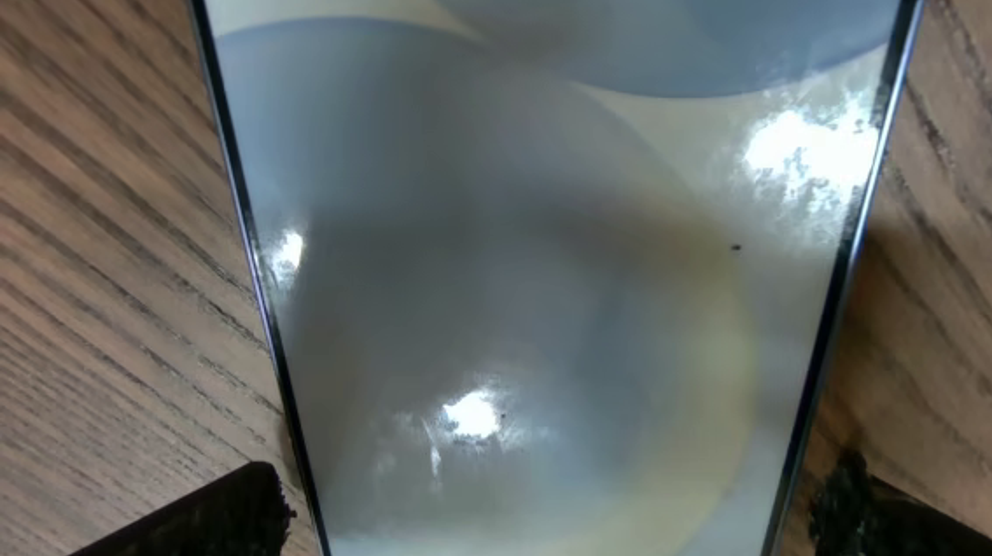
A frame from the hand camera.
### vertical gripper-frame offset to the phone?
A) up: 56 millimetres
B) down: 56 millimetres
A

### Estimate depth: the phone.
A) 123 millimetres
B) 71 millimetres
B

